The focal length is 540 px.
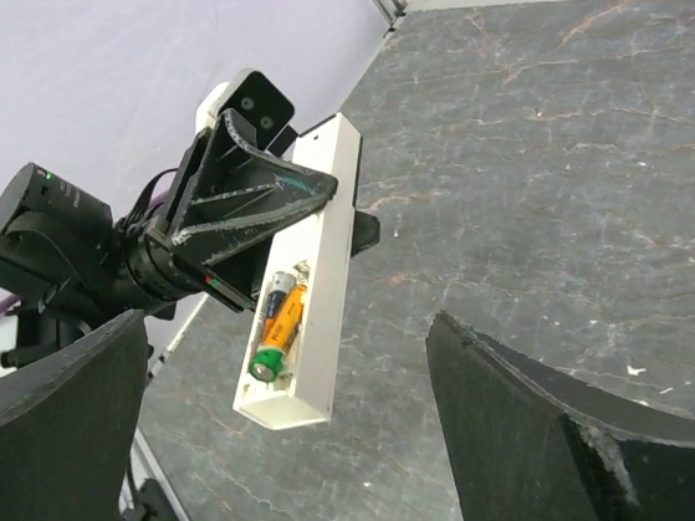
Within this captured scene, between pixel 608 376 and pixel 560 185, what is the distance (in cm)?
18.1

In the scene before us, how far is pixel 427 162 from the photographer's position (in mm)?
618

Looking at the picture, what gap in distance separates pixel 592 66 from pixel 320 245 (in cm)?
45.9

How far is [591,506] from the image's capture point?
0.235ft

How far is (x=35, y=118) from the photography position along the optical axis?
1.981ft

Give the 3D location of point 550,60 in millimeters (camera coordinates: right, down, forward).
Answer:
(212, -212, 588)

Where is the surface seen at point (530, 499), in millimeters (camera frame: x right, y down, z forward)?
(29, 38, 89)

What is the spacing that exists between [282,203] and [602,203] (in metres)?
0.339

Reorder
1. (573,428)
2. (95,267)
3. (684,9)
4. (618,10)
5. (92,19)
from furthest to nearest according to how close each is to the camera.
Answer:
(92,19), (618,10), (684,9), (95,267), (573,428)

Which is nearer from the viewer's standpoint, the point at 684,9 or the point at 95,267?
the point at 95,267

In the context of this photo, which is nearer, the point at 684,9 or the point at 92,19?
the point at 684,9

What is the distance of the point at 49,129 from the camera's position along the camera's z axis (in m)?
0.618

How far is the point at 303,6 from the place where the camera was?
30.45 inches

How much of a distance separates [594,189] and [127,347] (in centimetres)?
45.2

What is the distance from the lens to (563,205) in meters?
0.493

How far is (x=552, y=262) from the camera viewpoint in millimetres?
472

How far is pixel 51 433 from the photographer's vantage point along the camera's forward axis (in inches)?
3.31
